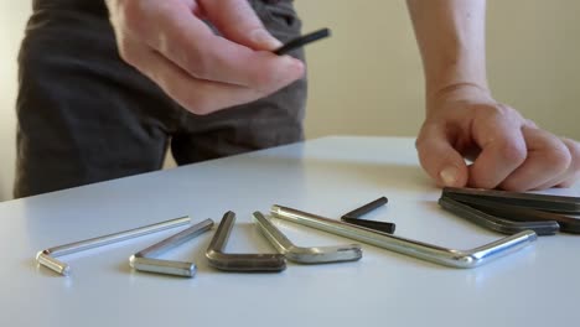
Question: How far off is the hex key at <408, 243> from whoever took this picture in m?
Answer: 0.650

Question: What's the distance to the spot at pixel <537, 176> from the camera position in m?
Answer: 0.818

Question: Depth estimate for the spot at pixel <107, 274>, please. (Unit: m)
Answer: 0.625

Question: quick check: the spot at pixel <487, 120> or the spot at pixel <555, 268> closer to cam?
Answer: spot at pixel <555, 268>

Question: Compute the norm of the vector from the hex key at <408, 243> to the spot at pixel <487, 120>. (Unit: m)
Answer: 0.254

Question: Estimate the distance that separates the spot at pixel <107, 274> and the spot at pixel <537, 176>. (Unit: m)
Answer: 0.395

